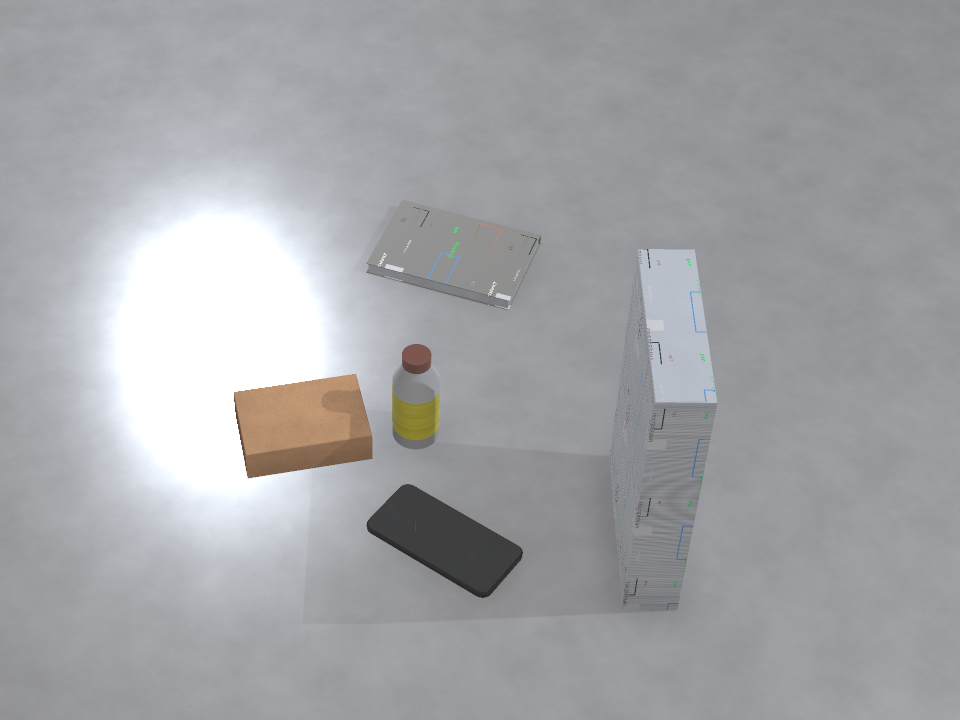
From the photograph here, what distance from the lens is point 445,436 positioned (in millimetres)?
1889

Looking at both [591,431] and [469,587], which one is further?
[591,431]

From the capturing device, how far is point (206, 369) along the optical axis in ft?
6.378

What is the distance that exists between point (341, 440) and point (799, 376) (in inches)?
20.32

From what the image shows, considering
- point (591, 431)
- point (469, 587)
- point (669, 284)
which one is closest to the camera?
point (669, 284)

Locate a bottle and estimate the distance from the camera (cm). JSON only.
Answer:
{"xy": [415, 399], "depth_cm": 181.9}

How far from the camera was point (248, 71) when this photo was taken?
2.309 meters

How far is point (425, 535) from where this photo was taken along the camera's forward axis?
1786 millimetres

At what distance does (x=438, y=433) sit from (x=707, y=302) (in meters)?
0.370

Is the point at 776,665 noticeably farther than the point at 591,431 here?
No

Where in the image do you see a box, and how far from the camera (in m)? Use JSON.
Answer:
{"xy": [660, 428], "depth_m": 1.548}

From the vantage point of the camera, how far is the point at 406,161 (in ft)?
7.206

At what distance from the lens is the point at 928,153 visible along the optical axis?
7.354 ft

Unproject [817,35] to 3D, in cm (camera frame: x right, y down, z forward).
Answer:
(45.5, -43.7, 240.6)

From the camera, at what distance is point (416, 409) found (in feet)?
6.004

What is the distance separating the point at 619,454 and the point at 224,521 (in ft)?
1.322

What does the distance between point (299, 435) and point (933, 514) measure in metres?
0.657

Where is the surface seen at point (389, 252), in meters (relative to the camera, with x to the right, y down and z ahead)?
(-0.104, -0.124, 2.060)

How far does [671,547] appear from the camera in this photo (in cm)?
167.0
